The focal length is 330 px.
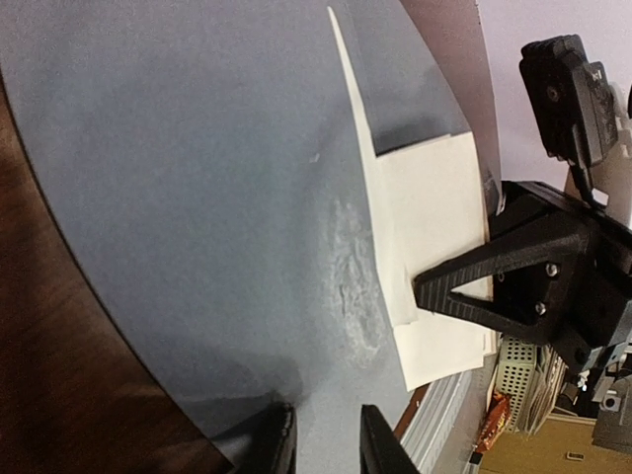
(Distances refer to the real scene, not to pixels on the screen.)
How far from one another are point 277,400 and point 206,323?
3.7cm

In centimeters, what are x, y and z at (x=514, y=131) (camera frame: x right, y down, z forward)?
(31.0, -18.8, 46.1)

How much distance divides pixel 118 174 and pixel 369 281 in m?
0.096

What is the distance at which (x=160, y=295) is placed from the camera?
0.062 m

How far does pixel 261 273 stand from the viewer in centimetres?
8.4

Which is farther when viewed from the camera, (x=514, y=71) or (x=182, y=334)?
(x=514, y=71)

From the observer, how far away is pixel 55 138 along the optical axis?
0.139 ft

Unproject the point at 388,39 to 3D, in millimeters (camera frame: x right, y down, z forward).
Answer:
(30, -99, 135)

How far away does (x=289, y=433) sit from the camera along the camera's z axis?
8.0 cm

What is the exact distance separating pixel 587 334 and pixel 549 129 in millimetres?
95

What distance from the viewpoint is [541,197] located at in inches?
5.52

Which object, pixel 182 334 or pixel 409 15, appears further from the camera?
pixel 409 15

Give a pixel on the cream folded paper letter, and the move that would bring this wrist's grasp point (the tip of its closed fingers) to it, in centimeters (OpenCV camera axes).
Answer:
(434, 247), offset (4.5, -5.3, 4.0)

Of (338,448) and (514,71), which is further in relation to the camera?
(514,71)

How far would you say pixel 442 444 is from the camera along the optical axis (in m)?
0.291

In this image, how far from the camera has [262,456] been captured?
0.064 meters

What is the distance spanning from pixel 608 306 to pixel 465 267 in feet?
0.231

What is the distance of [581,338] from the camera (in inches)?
4.58
